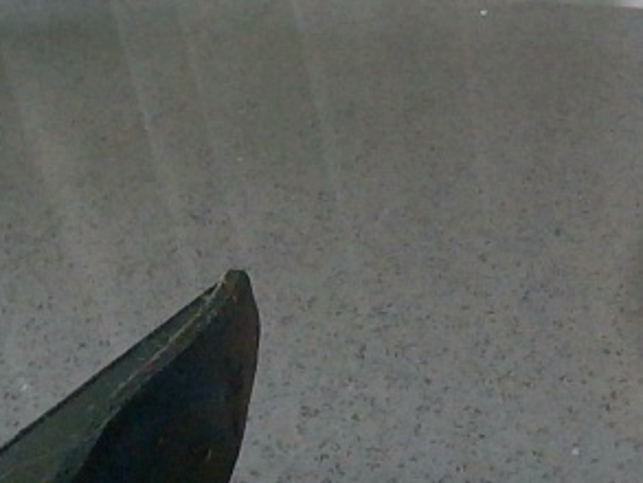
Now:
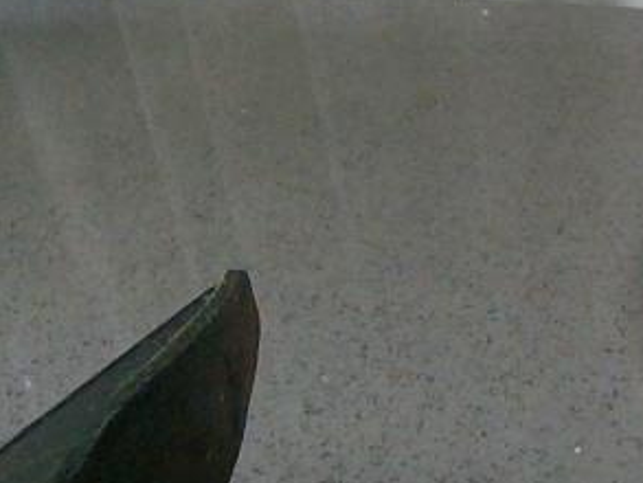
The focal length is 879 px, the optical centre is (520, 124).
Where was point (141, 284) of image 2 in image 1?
[138, 286]
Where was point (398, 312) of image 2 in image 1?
[395, 314]
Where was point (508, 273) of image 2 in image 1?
[505, 274]
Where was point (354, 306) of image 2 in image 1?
[351, 307]
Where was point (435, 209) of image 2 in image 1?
[433, 210]
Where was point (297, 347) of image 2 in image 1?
[294, 349]
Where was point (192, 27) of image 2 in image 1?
[189, 28]
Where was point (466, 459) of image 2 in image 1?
[463, 461]
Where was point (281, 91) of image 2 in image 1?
[279, 92]
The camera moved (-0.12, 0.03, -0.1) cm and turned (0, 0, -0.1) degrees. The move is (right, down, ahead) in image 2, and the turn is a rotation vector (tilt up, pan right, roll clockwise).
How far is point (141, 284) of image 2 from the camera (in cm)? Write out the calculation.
In image 1: (138, 286)
Lens distortion: small
Without the rotation = (138, 286) rotated by (0, 0, 0.1) degrees = (138, 285)
Parallax in x = 138 − 141 = -3 px, too small to triangulate
Estimated depth ≈ 45.0 cm
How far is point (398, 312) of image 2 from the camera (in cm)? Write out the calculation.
In image 1: (395, 314)
Lens distortion: small
Without the rotation = (395, 314) rotated by (0, 0, 0.1) degrees = (395, 314)
Parallax in x = 395 − 398 = -3 px, too small to triangulate
Estimated depth ≈ 43.2 cm
